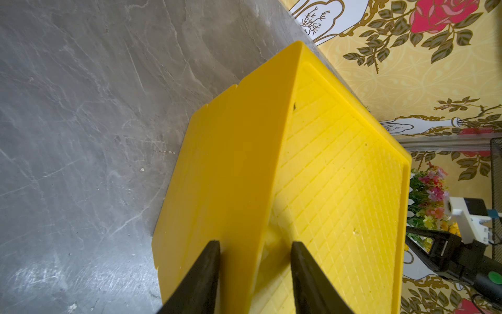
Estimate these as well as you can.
Quick check: fingertips to the yellow box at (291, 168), along the approach axis, how far (mm)? Just the number. -> 23
The gripper should point straight at the yellow box. How far must it move in each in-plane direction (mm)? Just the number. Count right and down as positive. -> +22, -36
